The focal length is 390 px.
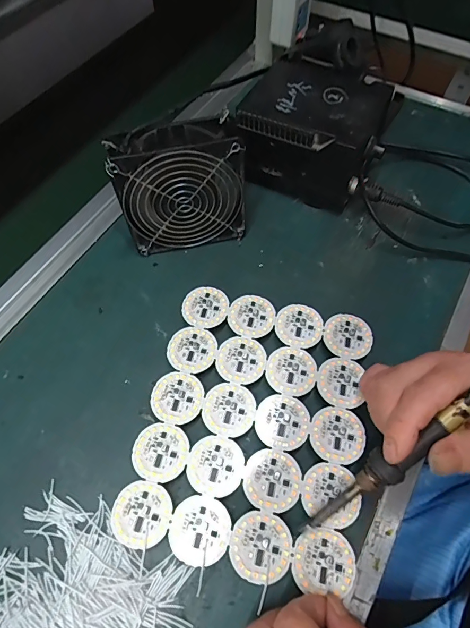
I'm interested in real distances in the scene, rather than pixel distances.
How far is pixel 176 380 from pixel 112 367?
69 millimetres

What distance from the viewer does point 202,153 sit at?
332 mm

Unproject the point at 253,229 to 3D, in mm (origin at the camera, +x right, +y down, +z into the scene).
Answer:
(21, -95, 433)

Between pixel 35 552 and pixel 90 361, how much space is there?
154 millimetres

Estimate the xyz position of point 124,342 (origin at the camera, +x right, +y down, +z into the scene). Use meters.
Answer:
(-0.107, 0.027, 0.373)

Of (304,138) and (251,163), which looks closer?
(304,138)

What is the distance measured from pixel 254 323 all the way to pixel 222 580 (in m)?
0.204

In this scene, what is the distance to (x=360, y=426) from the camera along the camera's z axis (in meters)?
0.315

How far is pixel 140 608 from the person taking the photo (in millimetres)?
271

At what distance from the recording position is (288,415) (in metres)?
0.319

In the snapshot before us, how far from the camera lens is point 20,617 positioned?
26.9 cm

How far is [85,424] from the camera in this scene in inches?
13.33

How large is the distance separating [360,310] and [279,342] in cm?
10.0

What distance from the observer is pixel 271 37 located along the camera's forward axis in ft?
1.810

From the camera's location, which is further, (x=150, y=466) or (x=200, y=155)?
(x=200, y=155)

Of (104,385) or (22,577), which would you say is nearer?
(22,577)

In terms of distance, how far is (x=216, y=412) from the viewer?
0.321m

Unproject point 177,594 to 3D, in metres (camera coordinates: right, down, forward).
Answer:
(-0.041, 0.201, 0.277)

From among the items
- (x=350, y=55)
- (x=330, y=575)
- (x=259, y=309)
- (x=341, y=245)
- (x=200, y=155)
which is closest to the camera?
(x=330, y=575)

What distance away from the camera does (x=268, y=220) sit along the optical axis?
0.439 metres

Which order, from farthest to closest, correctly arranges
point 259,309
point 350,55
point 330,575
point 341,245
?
point 350,55 > point 341,245 > point 259,309 > point 330,575

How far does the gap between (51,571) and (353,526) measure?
22.4cm

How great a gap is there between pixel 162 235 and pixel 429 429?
29.9 centimetres
